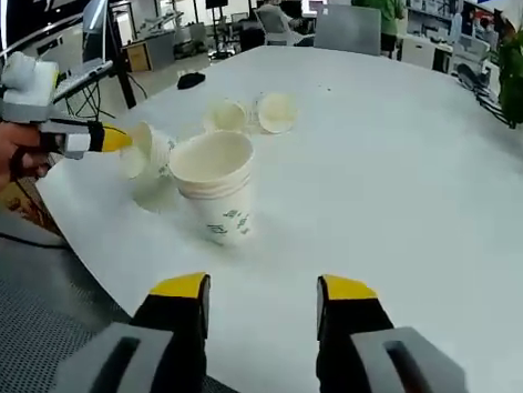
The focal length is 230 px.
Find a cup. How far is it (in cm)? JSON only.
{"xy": [209, 164], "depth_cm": 21.8}
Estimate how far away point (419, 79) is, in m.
0.658
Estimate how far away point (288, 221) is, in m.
0.260
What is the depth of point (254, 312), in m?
0.179
